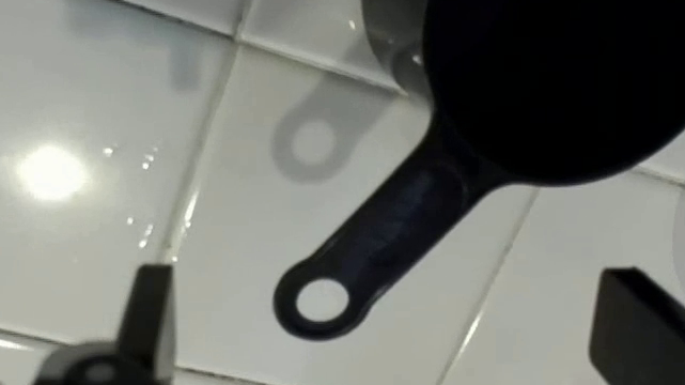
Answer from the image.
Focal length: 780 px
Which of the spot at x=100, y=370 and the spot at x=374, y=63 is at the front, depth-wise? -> the spot at x=100, y=370
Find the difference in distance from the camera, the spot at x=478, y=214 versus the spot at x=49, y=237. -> 3.6 cm
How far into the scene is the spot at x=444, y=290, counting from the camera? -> 27.3 cm
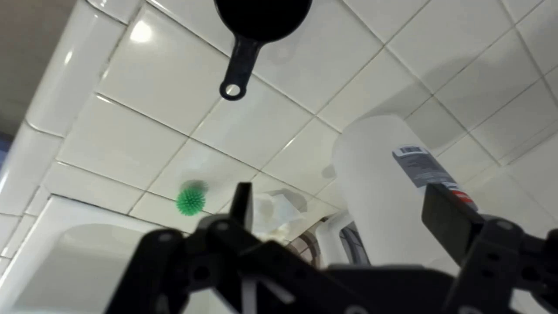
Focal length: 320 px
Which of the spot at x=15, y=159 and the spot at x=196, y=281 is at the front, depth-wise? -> the spot at x=196, y=281
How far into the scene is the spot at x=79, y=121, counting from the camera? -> 34.6 cm
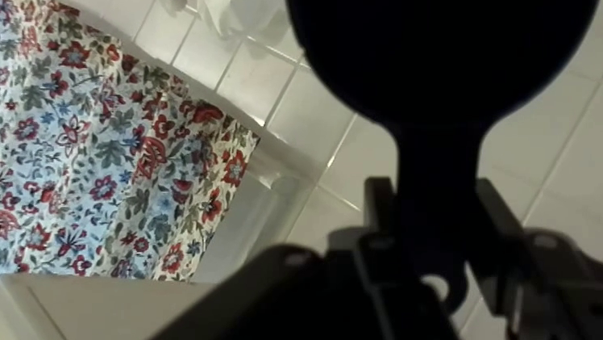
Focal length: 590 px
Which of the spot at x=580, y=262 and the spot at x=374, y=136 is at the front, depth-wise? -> the spot at x=580, y=262
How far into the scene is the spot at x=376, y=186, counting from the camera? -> 16.1 cm
